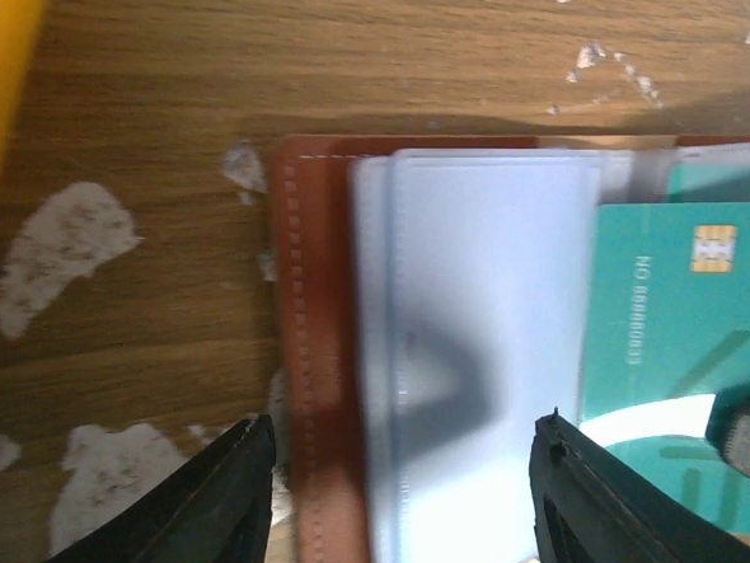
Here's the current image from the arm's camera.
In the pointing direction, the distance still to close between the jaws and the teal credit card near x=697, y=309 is 2.8 centimetres.
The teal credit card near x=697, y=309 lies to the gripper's right.
